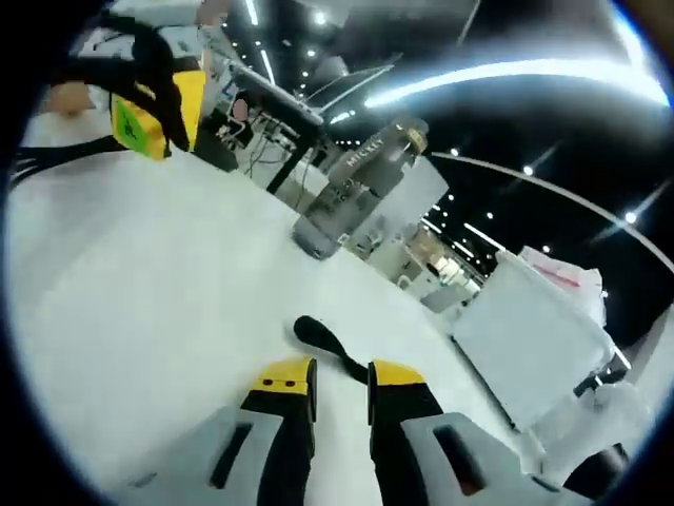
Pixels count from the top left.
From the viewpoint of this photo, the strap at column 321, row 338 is 14.4 centimetres away.
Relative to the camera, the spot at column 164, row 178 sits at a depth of 15.3 centimetres.
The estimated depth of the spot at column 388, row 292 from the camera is 43.6 centimetres.
